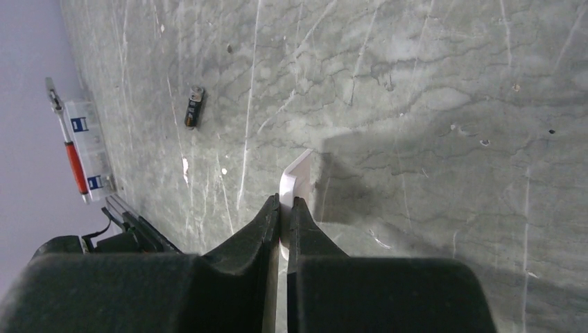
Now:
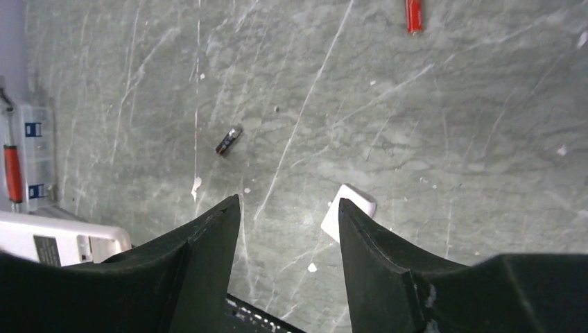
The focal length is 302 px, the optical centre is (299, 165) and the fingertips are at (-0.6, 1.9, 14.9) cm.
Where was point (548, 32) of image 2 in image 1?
out of view
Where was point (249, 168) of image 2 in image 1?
[220, 140]
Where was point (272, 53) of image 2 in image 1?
out of view
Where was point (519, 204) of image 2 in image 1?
out of view
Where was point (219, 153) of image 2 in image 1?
[189, 126]
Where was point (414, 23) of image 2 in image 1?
out of view
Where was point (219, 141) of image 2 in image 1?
[190, 109]
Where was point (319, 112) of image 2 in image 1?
[274, 37]
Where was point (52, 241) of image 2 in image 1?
out of view
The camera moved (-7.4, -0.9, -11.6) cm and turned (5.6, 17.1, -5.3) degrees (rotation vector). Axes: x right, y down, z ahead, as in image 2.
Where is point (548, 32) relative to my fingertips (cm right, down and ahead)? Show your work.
In image 1: out of view, so can't triangulate
Depth by eye ≈ 18.6 cm
Right of the camera ≈ 15.5 cm
Down from the camera ≈ -8.3 cm
From the fingertips = (right, down, depth) - fingertips = (15.5, -8.3, 18.6) - (-0.6, 1.9, 14.9) = (16.1, -10.2, 3.7) cm
Between the fingers? no
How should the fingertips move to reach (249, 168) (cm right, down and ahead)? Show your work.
In image 1: (220, 140)
Lens distortion: small
With the camera's turn undone = (220, 140) rotated by (-5.6, -17.1, 5.3) degrees = (115, 156)
Parallax in x = 115 - 249 = -134 px
Pixels from centre = 115 - 299 = -184 px
Depth = (focal length × move right - pixels from centre × move ahead) / parallax = (302 × (-7.4) - (-184) × (-11.6)) / (-134) = (-2234.8 - 2134.4) / (-134) = -4369.2 / (-134) = 32.6 cm
Right of the camera = (x - centre x) × depth / focal length = (249 - 299) × 32.6 / 302 = -5.4 cm
Down from the camera = (y - centre y) × depth / focal length = (168 - 165) × 32.6 / 302 = 0.3 cm
From the fingertips = (right, down, depth) - fingertips = (-5.4, 0.3, 32.6) - (-0.6, 1.9, 14.9) = (-4.8, -1.6, 17.7) cm
Between the fingers? no
